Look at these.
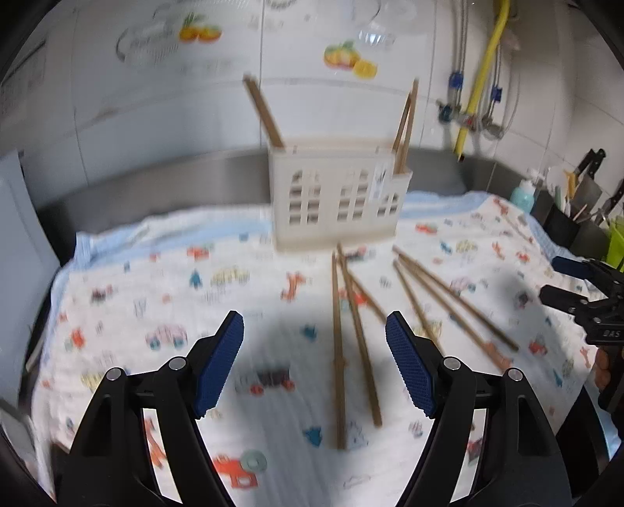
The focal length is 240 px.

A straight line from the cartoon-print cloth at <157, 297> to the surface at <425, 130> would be 564 millimetres long.
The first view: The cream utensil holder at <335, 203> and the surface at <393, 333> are 216 millimetres apart.
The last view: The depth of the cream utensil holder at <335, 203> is 294 millimetres.
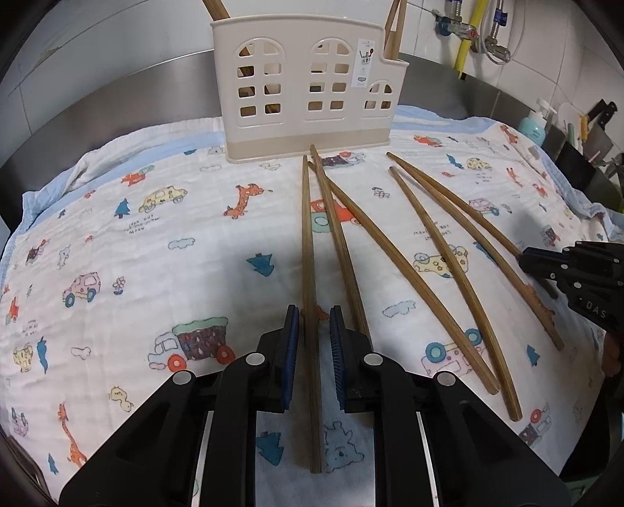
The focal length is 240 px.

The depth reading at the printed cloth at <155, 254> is 146 millimetres.
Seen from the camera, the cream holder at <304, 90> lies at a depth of 177 millimetres.
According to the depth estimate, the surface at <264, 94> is 171 millimetres from the camera.
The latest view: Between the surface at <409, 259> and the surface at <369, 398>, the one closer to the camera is the surface at <369, 398>.
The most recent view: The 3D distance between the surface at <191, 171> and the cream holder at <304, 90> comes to 134 millimetres.
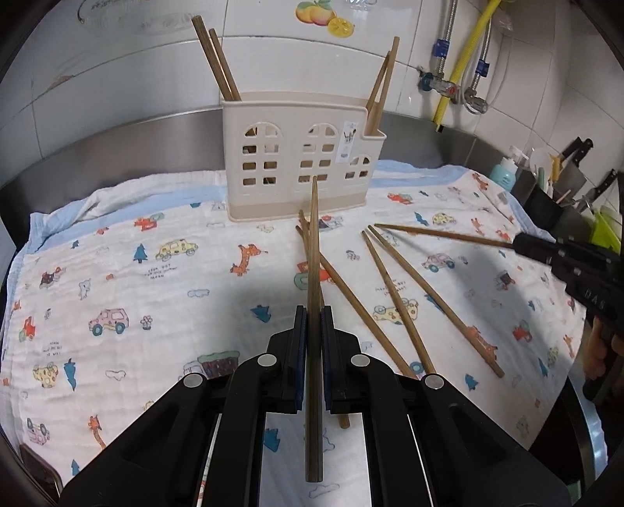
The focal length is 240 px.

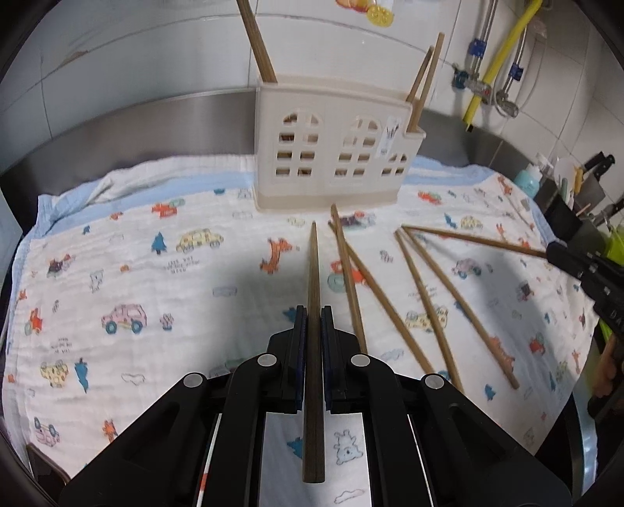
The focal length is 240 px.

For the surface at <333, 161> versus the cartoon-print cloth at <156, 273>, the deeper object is the surface at <333, 161>.
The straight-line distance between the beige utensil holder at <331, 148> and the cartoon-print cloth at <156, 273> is 207 millimetres.
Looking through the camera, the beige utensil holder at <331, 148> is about 218 millimetres away.
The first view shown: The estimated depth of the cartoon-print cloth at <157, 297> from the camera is 250 millimetres.
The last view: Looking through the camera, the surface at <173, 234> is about 223 millimetres away.
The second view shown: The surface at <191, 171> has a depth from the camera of 208 millimetres.
